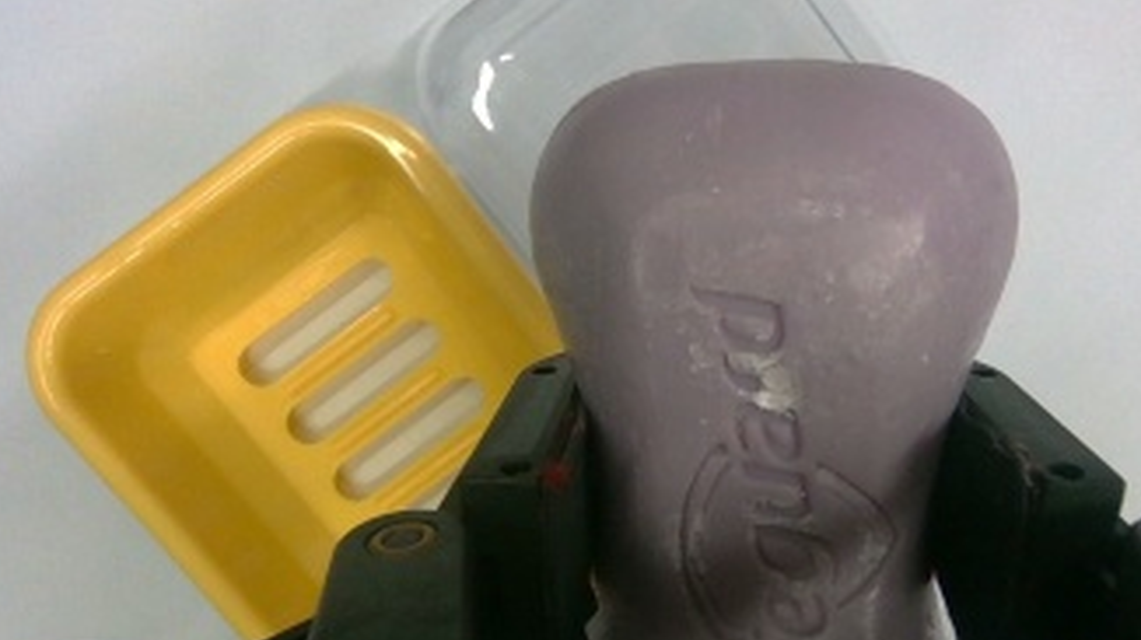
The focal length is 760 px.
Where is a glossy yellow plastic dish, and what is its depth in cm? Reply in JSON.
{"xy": [285, 344], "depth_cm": 17.8}
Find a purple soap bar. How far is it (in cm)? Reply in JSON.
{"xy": [775, 197], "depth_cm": 7.4}
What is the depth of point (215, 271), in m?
0.17
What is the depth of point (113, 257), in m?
0.15
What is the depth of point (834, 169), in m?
0.07
